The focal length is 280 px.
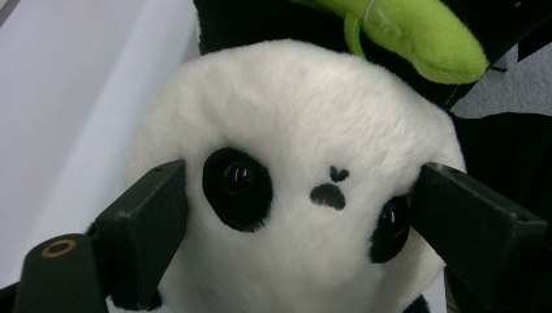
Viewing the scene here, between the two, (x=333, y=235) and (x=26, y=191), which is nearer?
(x=333, y=235)

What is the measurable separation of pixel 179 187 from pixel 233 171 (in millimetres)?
18

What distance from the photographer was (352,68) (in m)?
0.077

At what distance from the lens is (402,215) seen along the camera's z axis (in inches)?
3.30

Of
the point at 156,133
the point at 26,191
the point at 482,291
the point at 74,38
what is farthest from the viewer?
the point at 74,38

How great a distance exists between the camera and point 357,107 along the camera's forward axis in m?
0.073

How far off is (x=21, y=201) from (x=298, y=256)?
0.174 m

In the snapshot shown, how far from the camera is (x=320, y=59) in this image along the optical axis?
7.9 cm

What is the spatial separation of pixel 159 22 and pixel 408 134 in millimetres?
215

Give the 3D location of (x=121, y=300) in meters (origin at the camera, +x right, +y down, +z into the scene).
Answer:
(-0.036, 0.033, 0.064)

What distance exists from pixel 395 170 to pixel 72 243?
0.078 m

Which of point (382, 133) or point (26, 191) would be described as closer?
point (382, 133)

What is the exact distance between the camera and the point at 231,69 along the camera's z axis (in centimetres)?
8.3

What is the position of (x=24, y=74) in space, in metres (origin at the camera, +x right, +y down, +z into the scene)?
(-0.169, -0.055, 0.188)

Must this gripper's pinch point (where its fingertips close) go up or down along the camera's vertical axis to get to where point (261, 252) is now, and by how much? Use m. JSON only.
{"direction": "down", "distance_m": 0.018}

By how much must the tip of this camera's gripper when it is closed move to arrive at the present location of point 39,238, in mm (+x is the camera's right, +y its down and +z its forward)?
(-140, 37, 41)

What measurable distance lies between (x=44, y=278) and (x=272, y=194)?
50 millimetres

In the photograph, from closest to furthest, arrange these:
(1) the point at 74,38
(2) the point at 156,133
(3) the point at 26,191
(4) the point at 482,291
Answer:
1. (4) the point at 482,291
2. (2) the point at 156,133
3. (3) the point at 26,191
4. (1) the point at 74,38

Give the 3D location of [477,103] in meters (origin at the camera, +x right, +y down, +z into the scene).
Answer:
(0.798, -0.211, 1.113)

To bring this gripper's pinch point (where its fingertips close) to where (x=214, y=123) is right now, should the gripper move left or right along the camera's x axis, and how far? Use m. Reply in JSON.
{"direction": "left", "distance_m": 0.028}

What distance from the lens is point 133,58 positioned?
20.5cm

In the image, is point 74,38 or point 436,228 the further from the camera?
point 74,38

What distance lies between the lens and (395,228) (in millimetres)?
82

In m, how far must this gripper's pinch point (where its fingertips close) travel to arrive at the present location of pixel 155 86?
0.139

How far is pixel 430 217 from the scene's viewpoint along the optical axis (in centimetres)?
7.8

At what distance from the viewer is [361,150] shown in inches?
2.86
